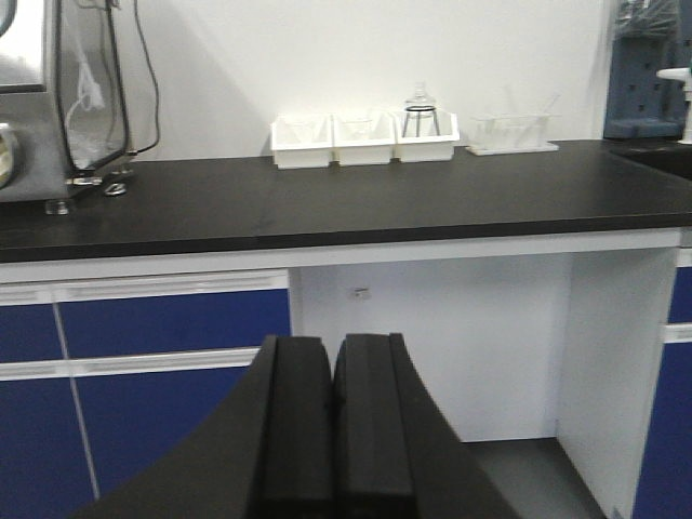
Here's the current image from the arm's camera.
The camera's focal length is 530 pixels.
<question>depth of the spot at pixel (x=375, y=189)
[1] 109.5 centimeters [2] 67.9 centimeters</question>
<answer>[1]</answer>
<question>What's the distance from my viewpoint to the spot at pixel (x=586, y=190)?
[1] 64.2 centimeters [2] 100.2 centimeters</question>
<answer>[2]</answer>
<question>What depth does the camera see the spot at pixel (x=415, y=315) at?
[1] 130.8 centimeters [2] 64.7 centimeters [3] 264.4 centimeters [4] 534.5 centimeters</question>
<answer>[1]</answer>
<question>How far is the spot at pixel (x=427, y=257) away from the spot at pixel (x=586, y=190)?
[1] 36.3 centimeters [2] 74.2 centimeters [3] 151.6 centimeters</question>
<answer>[1]</answer>
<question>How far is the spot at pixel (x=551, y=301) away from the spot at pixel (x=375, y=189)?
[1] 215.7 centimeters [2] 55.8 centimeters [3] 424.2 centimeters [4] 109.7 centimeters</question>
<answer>[2]</answer>
